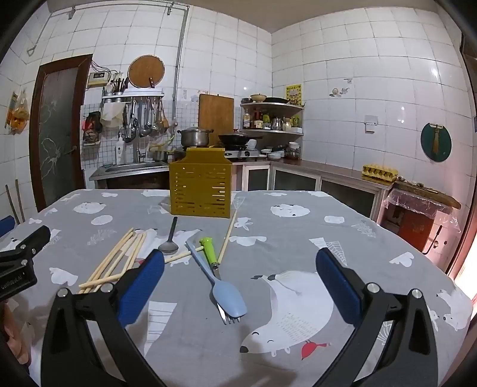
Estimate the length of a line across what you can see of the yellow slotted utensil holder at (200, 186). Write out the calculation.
Physical span ≈ 15.2 cm
Edges: (169, 181), (231, 183)
Span in pixels = √((231 − 169)² + (183 − 181)²) = 62 px
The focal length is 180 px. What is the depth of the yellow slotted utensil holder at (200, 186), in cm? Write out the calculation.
Depth = focal length × physical span / span in pixels = 180 × 15.2 / 62 = 44.1 cm
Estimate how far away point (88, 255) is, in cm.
23.2
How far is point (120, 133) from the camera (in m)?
1.326
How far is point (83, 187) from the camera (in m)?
1.243
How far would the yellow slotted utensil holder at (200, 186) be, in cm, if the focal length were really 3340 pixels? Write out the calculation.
Depth = focal length × physical span / span in pixels = 3340 × 15.2 / 62 = 818.8 cm
